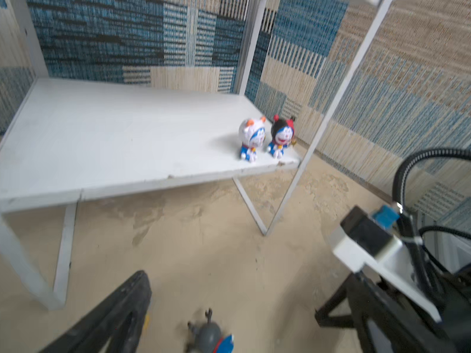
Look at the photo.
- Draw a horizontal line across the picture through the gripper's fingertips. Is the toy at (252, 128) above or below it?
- In the picture, the toy at (252, 128) is above the gripper's fingertips.
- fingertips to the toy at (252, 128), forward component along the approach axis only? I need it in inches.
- Something like 5.7 inches.
